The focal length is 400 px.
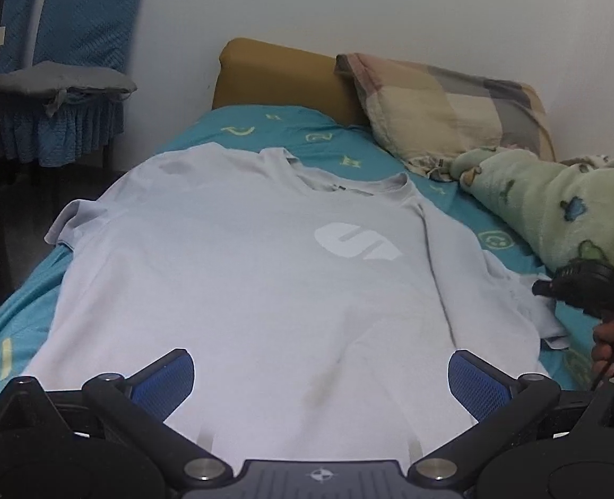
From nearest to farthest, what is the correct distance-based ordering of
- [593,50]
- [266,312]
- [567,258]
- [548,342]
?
[266,312] → [548,342] → [567,258] → [593,50]

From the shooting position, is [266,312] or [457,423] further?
[266,312]

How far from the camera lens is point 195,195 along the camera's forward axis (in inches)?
17.09

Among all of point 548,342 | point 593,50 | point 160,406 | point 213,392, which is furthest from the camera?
point 593,50

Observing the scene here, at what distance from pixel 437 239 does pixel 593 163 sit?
76.0 centimetres

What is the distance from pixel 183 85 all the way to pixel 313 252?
3.326 feet

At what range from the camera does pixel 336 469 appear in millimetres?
59

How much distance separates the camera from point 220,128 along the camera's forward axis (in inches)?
29.09

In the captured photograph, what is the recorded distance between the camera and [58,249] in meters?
0.342

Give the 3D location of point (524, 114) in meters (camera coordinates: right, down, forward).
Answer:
(0.651, -0.413, 1.016)

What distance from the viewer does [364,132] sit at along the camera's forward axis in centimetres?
102.5

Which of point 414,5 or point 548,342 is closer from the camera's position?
point 548,342

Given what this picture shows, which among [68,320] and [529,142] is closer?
[68,320]

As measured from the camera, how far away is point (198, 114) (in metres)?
1.196

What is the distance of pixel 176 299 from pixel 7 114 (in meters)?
0.858

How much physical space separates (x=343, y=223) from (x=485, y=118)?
29.68 inches

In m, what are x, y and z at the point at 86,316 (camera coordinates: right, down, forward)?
(-0.148, 0.044, 0.233)

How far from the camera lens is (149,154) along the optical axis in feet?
4.131

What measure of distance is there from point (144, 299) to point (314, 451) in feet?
0.536

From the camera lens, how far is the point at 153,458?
62 mm

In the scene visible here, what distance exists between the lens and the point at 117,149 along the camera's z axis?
125.3cm

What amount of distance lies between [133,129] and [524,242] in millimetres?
1211

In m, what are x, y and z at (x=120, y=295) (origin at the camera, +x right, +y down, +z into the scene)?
(-0.137, 0.033, 0.265)
